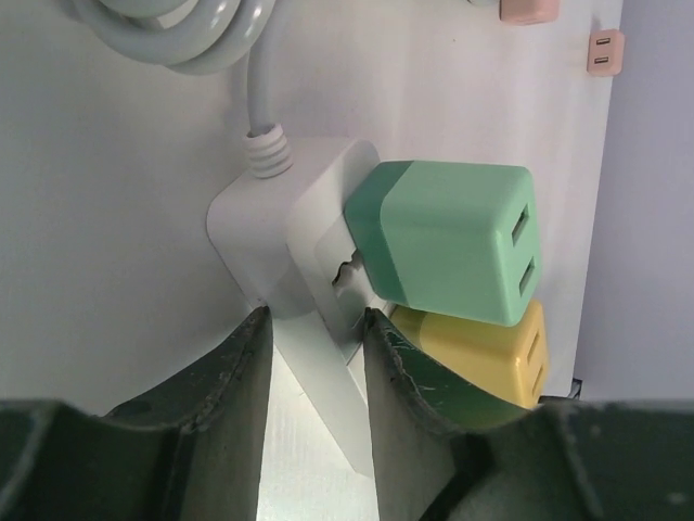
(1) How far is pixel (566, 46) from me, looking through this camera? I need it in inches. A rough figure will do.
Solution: 17 in.
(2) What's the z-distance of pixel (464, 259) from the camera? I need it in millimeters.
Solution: 118 mm.
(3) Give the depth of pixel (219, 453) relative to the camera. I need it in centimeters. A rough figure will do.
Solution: 7 cm.
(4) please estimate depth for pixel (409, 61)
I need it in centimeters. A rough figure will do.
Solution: 21 cm.
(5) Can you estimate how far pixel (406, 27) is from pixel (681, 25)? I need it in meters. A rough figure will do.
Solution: 0.61 m.
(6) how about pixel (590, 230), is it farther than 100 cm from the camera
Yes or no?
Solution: No.
